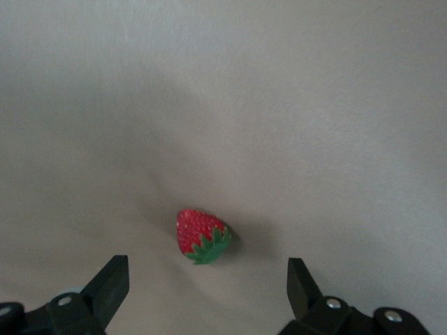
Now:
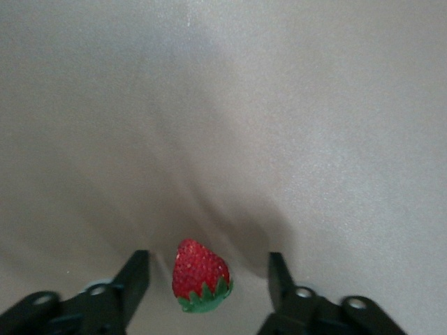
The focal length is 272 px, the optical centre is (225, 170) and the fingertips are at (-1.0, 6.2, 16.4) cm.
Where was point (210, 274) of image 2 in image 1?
[204, 226]
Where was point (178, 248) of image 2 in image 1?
[177, 218]
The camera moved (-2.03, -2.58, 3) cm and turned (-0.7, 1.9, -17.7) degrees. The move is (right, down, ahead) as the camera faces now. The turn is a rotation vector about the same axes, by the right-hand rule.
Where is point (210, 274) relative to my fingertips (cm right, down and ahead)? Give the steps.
In image 1: (204, 226)
Lens distortion: small
Without the rotation = (204, 226) rotated by (0.7, -1.9, 17.7) degrees = (180, 212)
Disparity in y = 212 - 274 = -62 px
Pixels from centre = 212 - 170 = 42 px
Depth = (focal length × move down - pixels from centre × move ahead) / disparity = (272 × (-2.58) - 42 × 3) / (-62) = (-701.76 - 126) / (-62) = -827.76 / (-62) = 13.4 cm
Right of the camera = (x - centre x) × depth / focal length = (210 - 225) × 13.4 / 272 = -0.7 cm
Down from the camera = (y - centre y) × depth / focal length = (274 - 170) × 13.4 / 272 = 5.1 cm
From the fingertips = (right, down, depth) - fingertips = (-0.7, 5.1, 13.4) - (-1.0, 6.2, 16.4) = (0.3, -1.1, -3.0) cm
Is that point where the fingertips would close? maybe
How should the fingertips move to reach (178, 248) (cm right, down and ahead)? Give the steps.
In image 1: (177, 218)
Lens distortion: small
Without the rotation = (177, 218) rotated by (0.7, -1.9, 17.7) degrees = (156, 197)
Disparity in y = 197 - 248 = -51 px
Pixels from centre = 197 - 170 = 27 px
Depth = (focal length × move down - pixels from centre × move ahead) / disparity = (272 × (-2.58) - 27 × 3) / (-51) = (-701.76 - 81) / (-51) = -782.76 / (-51) = 15.3 cm
Right of the camera = (x - centre x) × depth / focal length = (178 - 225) × 15.3 / 272 = -2.6 cm
Down from the camera = (y - centre y) × depth / focal length = (248 - 170) × 15.3 / 272 = 4.4 cm
From the fingertips = (right, down, depth) - fingertips = (-2.6, 4.4, 15.3) - (-1.0, 6.2, 16.4) = (-1.6, -1.8, -1.1) cm
Is that point where the fingertips would close? no
